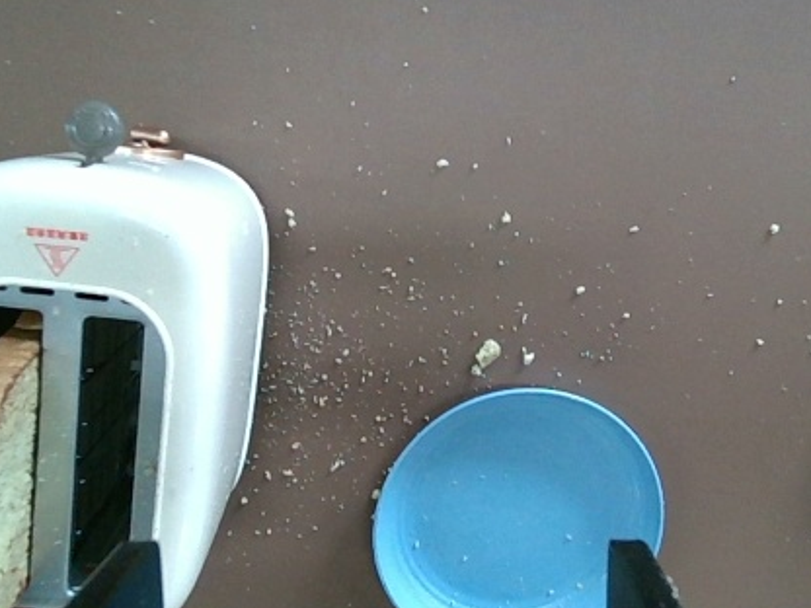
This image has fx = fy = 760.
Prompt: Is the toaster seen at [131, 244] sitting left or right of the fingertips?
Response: left

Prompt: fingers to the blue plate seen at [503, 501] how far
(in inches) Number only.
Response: 14.6

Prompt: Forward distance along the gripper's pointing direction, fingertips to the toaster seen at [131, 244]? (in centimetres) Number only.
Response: 14.8

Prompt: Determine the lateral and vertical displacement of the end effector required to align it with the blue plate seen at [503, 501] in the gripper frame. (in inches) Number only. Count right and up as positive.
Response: [2.2, -5.0]

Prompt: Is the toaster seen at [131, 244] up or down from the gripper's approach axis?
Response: up

